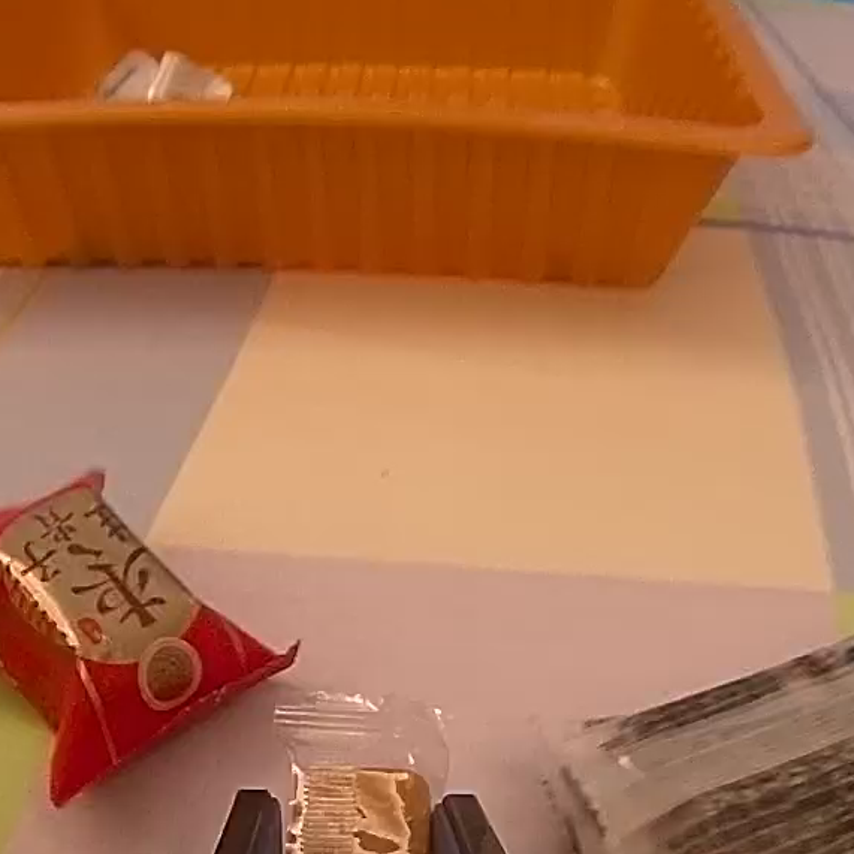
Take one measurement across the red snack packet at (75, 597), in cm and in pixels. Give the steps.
Actual size ~ 4.6 cm
Edge pixels: (5, 509), (177, 727)
Apparent size = sqrt((177 - 5)**2 + (727 - 509)**2) = 278 px
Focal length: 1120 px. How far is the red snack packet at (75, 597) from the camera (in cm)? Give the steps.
Depth = focal length * actual size / apparent size = 1120 * 4.6 / 278 = 18.5 cm
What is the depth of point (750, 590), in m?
0.221
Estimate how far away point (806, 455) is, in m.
0.255
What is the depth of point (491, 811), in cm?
18.3
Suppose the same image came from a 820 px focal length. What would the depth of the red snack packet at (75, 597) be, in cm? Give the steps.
Depth = focal length * actual size / apparent size = 820 * 4.6 / 278 = 13.6 cm
